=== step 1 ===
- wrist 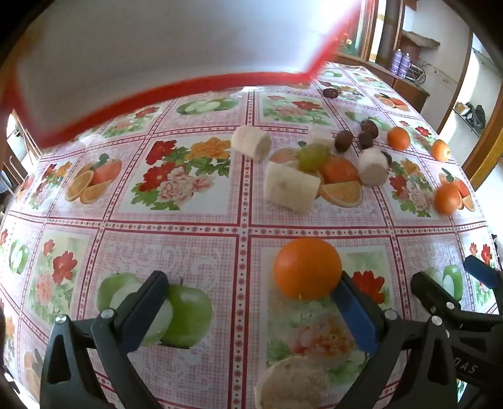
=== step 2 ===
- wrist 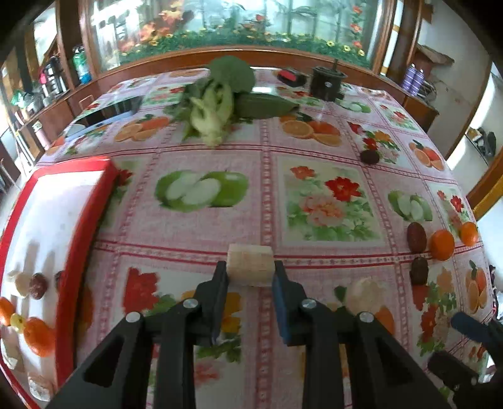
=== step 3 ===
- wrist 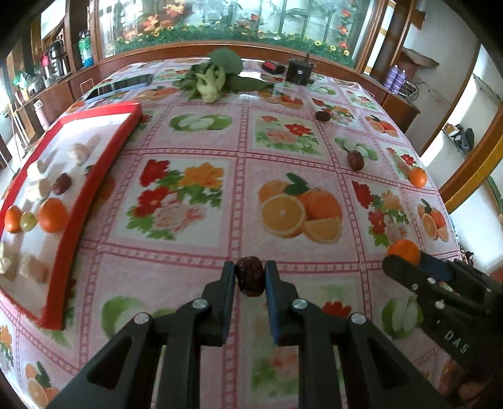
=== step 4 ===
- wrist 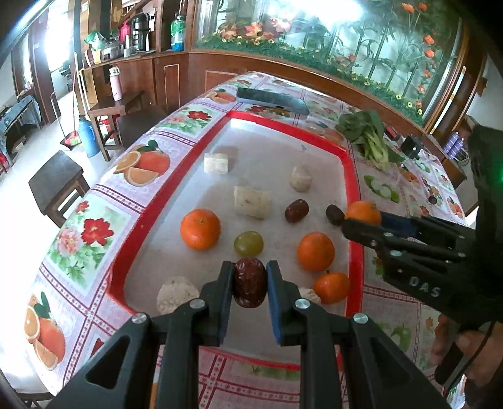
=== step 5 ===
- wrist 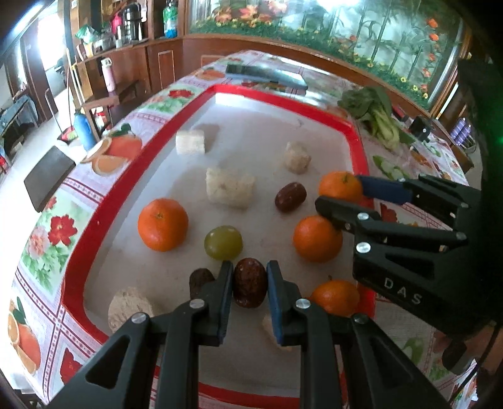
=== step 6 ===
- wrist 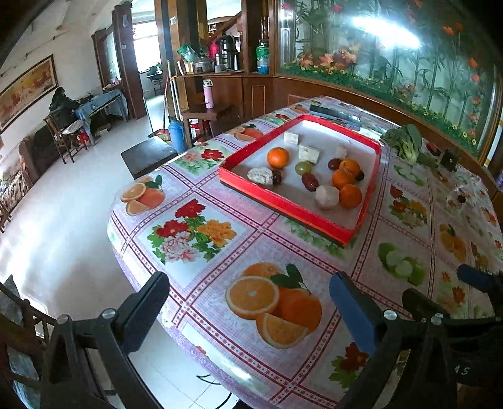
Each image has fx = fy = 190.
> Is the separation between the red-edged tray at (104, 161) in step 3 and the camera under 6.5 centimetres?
No
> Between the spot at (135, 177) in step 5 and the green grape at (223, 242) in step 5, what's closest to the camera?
The green grape at (223, 242) in step 5
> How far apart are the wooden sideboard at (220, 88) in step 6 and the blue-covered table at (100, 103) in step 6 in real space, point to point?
247.5 centimetres
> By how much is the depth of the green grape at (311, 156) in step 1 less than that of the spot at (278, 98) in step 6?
117.8 centimetres
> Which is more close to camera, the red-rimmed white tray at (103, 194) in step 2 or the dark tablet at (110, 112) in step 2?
The red-rimmed white tray
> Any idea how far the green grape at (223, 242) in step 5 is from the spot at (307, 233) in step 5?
5.5 centimetres
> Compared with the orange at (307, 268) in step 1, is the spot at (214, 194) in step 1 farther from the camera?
Yes
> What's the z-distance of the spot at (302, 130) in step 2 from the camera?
22.5 centimetres
